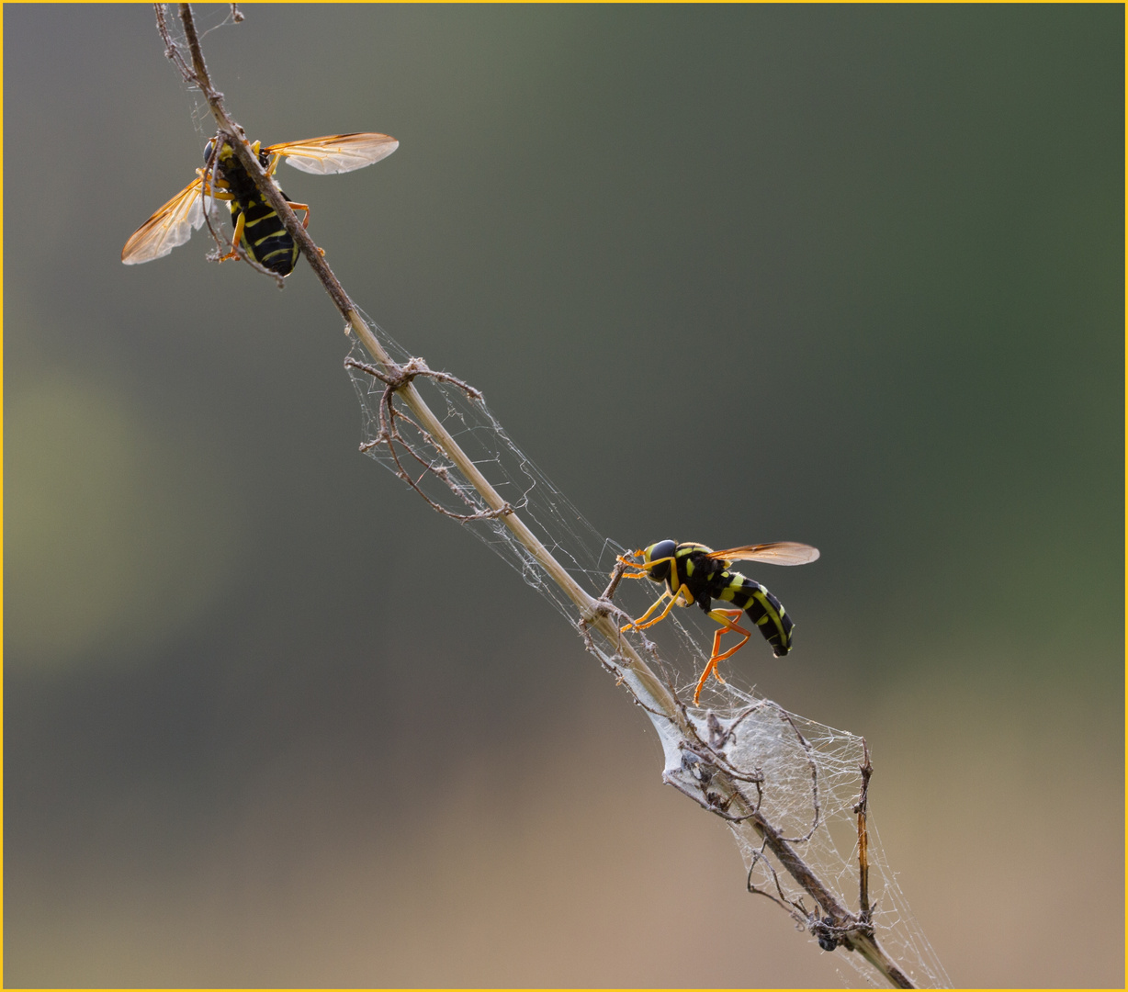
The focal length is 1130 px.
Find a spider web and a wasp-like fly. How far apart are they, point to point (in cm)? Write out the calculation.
Spider web: at (726, 714), depth ≈ 7.6 cm
Wasp-like fly: at (248, 198), depth ≈ 6.9 cm
Difference in the image plane ≈ 4.4 cm
Depth difference = 7.6 − 6.9 = 0.7 cm
Straight-line distance = √(difference in the image plane² + depth difference²) = √(4.4² + 0.7²) = 4.5 cm
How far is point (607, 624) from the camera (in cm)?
6.2
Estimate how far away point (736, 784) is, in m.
0.06
